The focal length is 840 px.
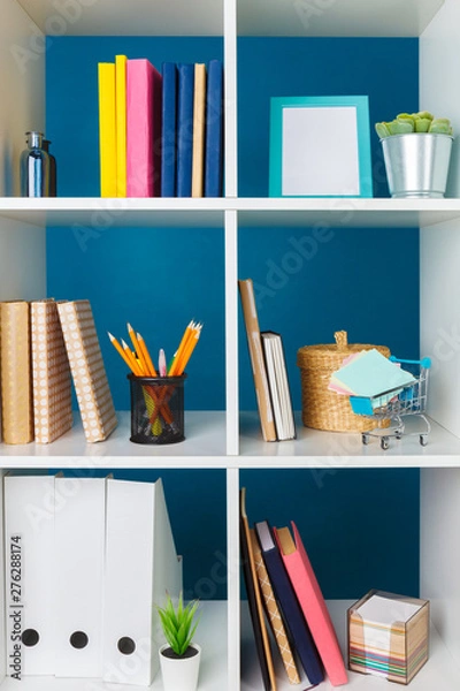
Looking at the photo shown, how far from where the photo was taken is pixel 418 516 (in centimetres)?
191

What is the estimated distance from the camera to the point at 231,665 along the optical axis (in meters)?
1.38

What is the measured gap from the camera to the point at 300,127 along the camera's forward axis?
1479 mm

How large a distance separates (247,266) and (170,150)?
0.52 m

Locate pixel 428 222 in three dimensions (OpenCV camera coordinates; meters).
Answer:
(0.38, -0.23, 1.60)

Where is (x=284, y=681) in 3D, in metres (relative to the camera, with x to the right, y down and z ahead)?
(0.09, 0.57, 1.45)

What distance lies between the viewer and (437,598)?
1626mm

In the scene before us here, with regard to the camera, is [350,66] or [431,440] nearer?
[431,440]

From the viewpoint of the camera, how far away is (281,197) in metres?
1.43

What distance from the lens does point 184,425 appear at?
1.62 meters

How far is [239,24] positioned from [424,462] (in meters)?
0.89

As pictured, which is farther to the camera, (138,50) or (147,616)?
(138,50)

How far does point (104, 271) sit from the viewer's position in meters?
1.85

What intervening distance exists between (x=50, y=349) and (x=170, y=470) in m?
0.56

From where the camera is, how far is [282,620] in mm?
1438

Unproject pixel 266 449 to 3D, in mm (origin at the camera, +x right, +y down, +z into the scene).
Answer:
(61, 174, 1413)

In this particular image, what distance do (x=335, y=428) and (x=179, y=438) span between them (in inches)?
11.5

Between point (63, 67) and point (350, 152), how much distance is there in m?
0.72

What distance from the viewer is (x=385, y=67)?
1.83 meters

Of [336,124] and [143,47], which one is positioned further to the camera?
[143,47]

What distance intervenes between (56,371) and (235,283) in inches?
15.1
